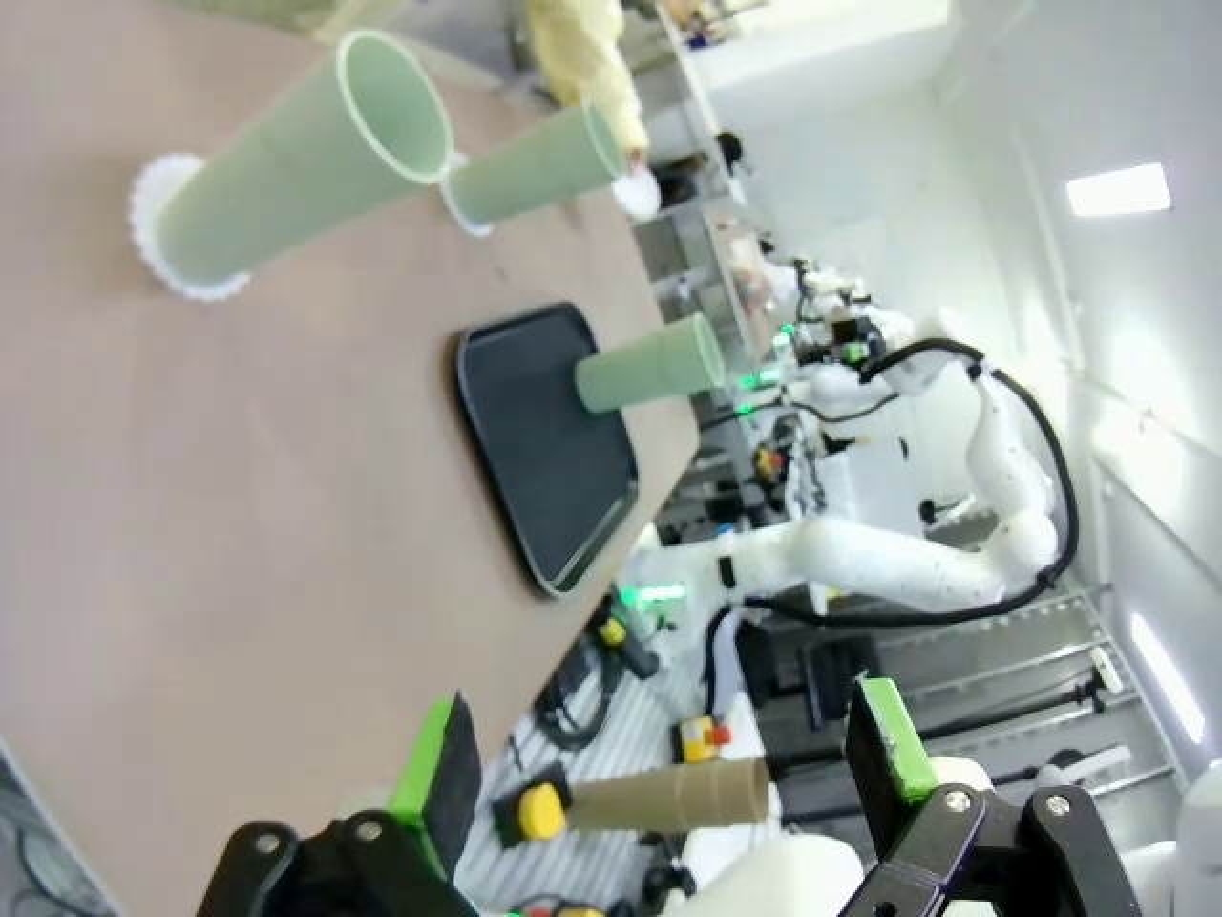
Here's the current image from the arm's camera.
[INFO] the pale green cup at pixel (x=673, y=362) max extent: 0.17 meters.
[INFO] width across the pale green cup at pixel (x=673, y=362): 0.07 meters.
[INFO] dist the pale green cup at pixel (x=673, y=362) to the cardboard tube at pixel (x=715, y=793): 0.51 meters.
